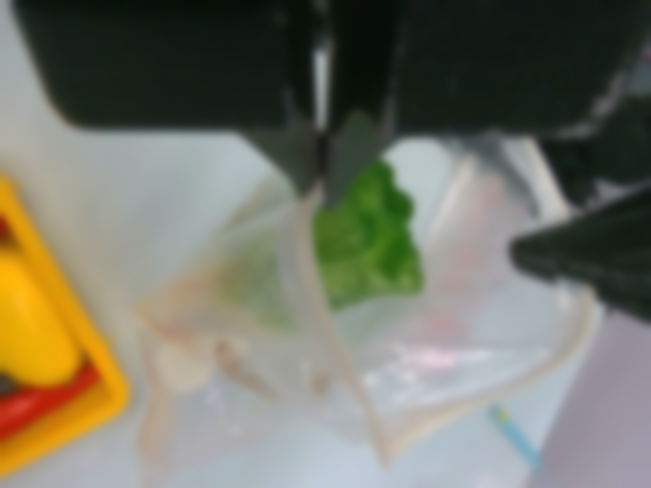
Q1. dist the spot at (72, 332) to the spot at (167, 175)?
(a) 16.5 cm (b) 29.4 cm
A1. (a)

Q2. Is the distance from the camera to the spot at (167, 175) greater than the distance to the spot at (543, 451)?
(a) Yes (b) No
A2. (b)

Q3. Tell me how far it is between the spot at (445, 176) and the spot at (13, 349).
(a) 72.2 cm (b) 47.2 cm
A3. (b)

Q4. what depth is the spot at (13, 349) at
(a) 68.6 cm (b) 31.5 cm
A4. (b)

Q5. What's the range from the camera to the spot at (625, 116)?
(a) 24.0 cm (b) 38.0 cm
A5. (b)

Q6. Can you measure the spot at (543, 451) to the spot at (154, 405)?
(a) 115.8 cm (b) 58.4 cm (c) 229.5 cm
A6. (b)

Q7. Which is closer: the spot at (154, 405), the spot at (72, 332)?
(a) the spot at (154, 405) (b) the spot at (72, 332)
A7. (b)

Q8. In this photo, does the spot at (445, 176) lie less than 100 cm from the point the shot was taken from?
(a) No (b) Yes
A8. (b)

